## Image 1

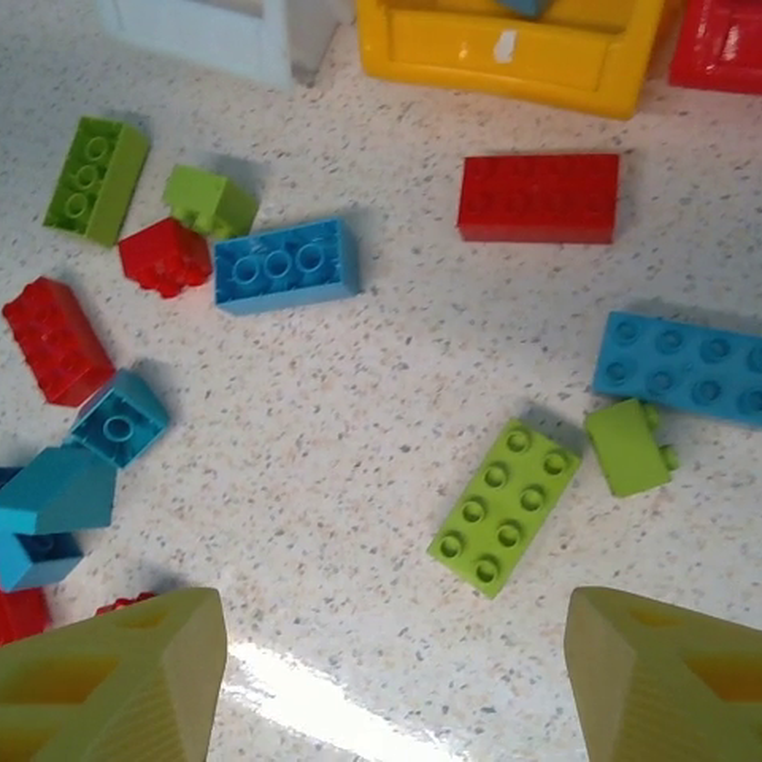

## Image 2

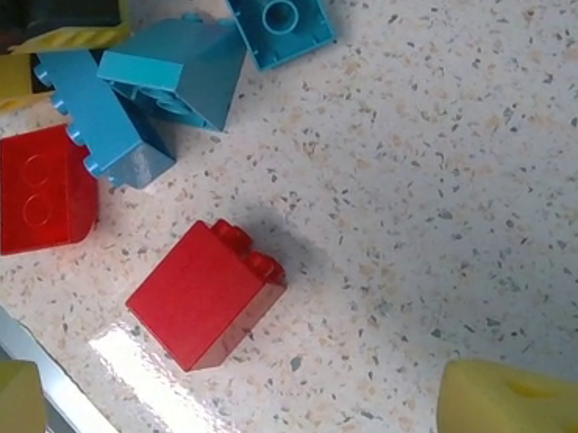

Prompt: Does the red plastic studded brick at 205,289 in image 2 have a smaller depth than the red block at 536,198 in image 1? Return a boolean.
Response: true

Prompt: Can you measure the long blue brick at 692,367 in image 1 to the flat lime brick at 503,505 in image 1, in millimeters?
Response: approximately 86 mm

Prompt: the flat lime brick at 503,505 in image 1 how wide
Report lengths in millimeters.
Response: approximately 31 mm

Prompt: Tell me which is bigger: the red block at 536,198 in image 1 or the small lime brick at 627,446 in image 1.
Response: the red block

